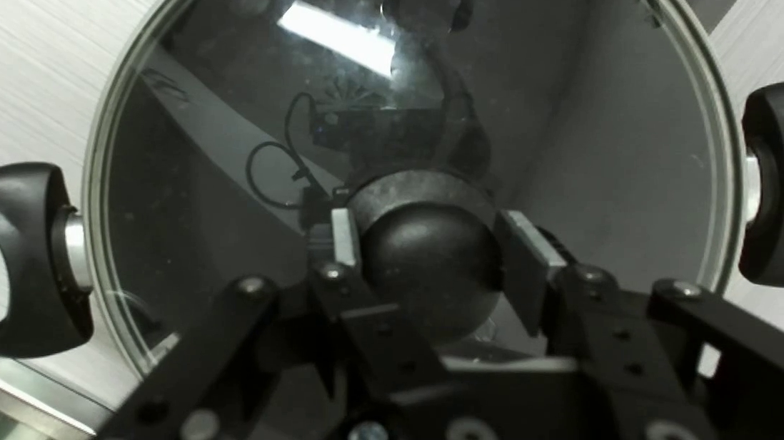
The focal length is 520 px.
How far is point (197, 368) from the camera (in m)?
0.093
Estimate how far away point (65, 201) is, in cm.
23.5
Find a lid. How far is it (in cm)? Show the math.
Pixel: (484, 54)
Endpoints: (88, 167), (717, 72)
Apparent size = sqrt((717 - 88)**2 + (167 - 72)**2) = 636 px
Physical size ~ 23.7 cm
Depth = focal length * physical size / apparent size = 520 * 23.7 / 636 = 19.4 cm
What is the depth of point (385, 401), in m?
0.083
